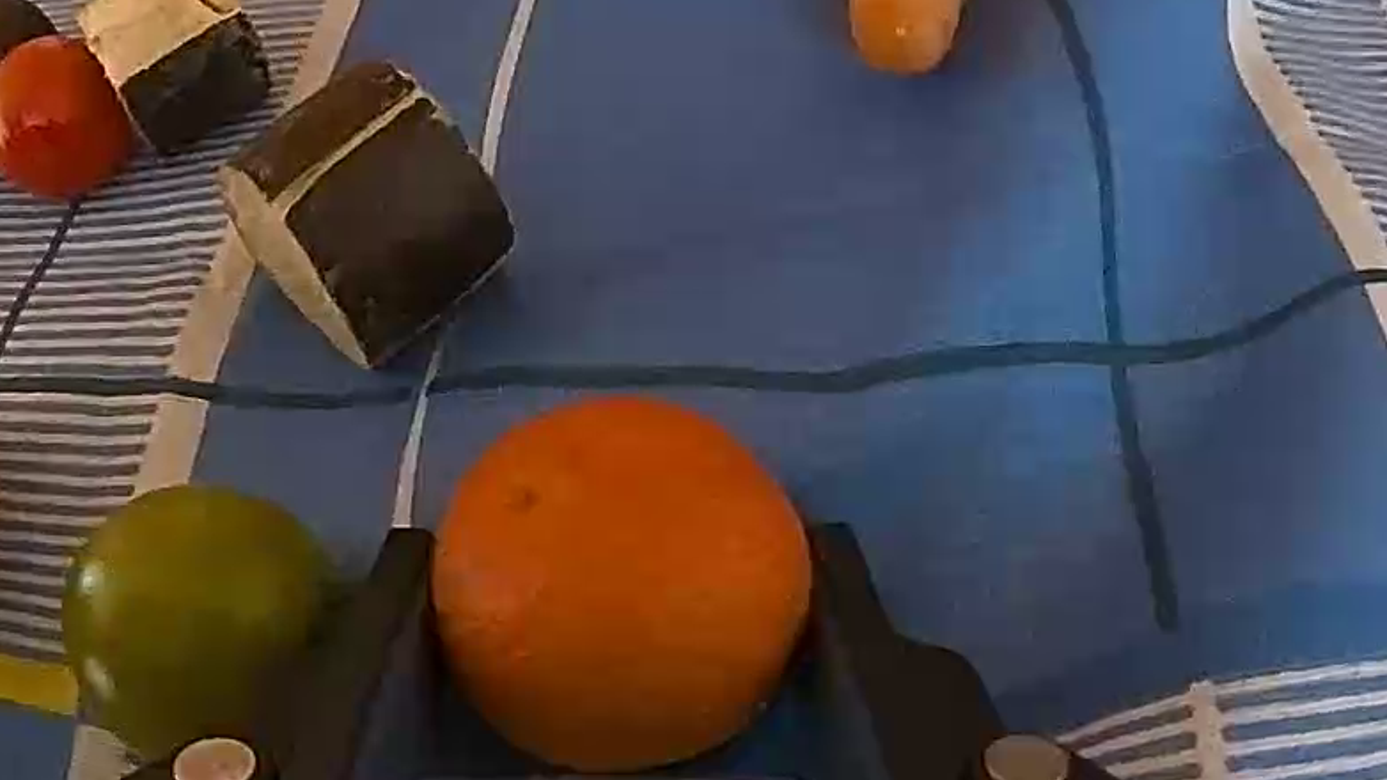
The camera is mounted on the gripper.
Between the green fruit seen at column 199, row 584 and the tomato seen at column 52, row 121, the one more in the foreground is the green fruit.
In reality, the bigger orange seen at column 623, row 577 is 3.6 centimeters wide.
The range from the camera to the bigger orange seen at column 623, row 577 is 9.4 centimeters.
